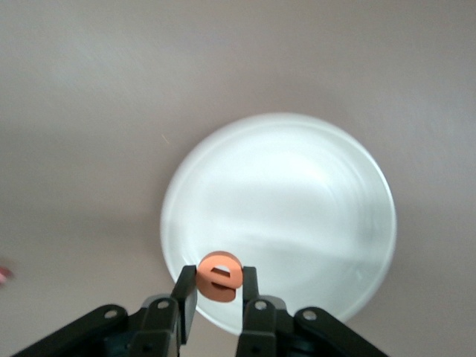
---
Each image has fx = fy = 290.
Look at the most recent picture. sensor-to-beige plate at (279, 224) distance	26.3 cm
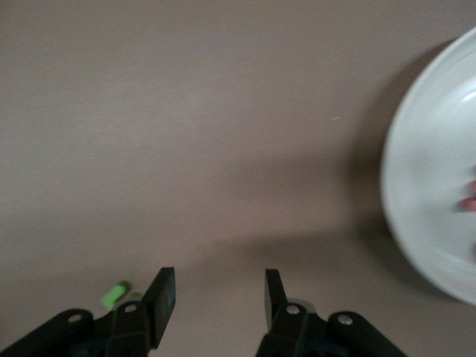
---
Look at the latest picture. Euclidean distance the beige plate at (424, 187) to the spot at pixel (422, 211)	1.8 cm
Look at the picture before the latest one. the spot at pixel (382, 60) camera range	24.5 cm
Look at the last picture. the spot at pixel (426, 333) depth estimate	22.7 cm
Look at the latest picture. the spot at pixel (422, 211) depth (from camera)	20.6 cm
